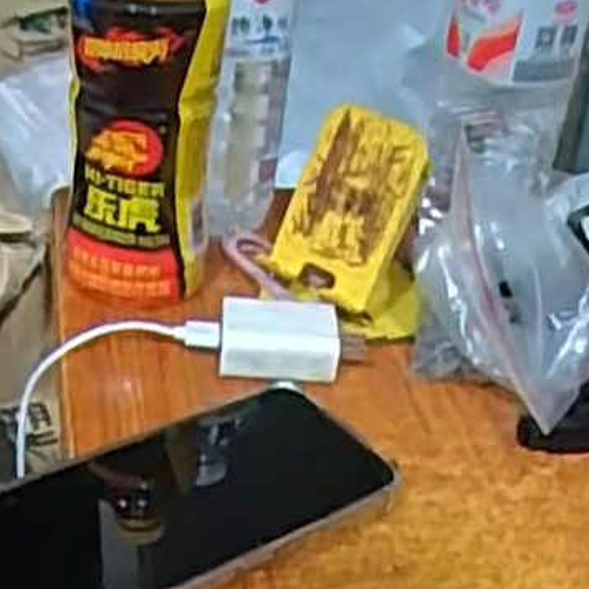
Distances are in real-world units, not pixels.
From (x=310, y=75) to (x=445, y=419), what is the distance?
69.1cm

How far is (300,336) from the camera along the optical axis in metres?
0.507

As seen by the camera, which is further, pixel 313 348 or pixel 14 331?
pixel 14 331

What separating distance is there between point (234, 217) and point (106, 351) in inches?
6.10

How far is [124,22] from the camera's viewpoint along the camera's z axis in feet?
1.561

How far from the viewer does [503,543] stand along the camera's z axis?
1.437 feet

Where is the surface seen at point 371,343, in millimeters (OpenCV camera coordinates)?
(37, 24, 554)

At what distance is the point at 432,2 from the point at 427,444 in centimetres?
68.2

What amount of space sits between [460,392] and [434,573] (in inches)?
4.63

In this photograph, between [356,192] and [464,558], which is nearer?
[464,558]

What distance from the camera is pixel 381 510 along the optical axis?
1.442 ft

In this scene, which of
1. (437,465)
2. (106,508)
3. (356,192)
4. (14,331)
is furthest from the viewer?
(14,331)

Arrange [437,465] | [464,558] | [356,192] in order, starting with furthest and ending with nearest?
[356,192], [437,465], [464,558]

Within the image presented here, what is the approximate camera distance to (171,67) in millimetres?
489

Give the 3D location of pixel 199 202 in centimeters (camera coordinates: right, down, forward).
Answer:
(-4.6, -4.4, 55.3)

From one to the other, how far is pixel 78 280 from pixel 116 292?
0.019 meters

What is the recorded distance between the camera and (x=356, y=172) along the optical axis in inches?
21.46

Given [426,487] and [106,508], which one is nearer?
[426,487]

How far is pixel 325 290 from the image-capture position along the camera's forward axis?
0.561 m

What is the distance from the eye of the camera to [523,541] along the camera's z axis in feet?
1.444

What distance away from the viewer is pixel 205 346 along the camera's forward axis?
518 mm

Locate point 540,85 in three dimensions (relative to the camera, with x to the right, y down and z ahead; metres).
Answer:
(0.125, -0.106, 0.588)

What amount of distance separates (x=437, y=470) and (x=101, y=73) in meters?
0.222
